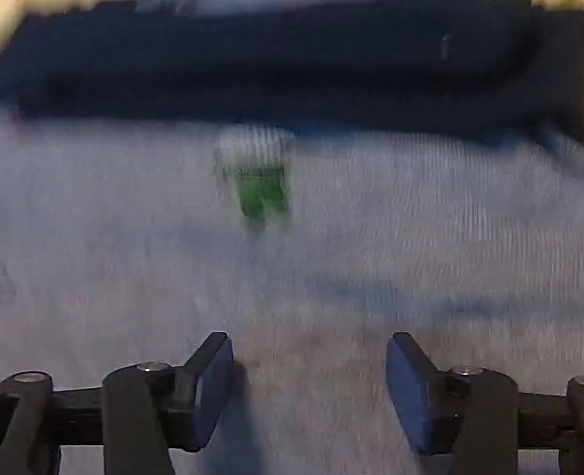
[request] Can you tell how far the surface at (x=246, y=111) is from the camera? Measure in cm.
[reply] Roughly 25.5 centimetres from the viewpoint.
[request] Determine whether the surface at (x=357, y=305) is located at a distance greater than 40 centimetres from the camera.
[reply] no
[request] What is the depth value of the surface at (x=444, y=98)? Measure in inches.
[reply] Approximately 9.3 inches.
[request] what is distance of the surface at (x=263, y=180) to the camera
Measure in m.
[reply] I'd say 0.225 metres.
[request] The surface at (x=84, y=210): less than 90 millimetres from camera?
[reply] no
